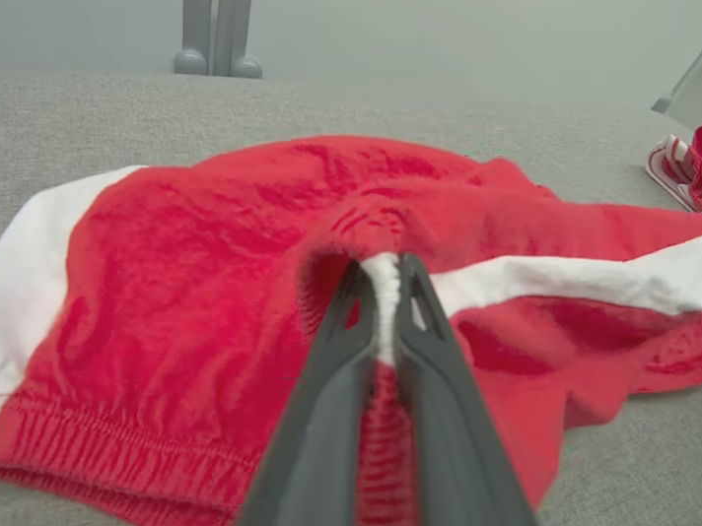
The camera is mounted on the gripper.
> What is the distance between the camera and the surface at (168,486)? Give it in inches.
5.8 inches
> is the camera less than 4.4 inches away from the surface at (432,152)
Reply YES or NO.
NO
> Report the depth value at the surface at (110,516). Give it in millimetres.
147 millimetres
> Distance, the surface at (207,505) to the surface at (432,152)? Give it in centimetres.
18.0 centimetres
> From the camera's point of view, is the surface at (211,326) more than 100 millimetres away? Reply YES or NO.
YES
